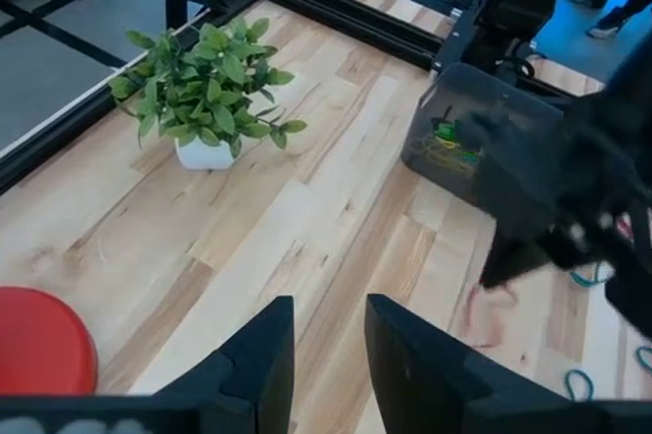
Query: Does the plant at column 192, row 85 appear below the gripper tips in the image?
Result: No.
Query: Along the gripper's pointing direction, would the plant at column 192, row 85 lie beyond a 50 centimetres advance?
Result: No.
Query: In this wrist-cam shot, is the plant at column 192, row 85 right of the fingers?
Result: No.
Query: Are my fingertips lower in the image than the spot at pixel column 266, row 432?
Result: No.
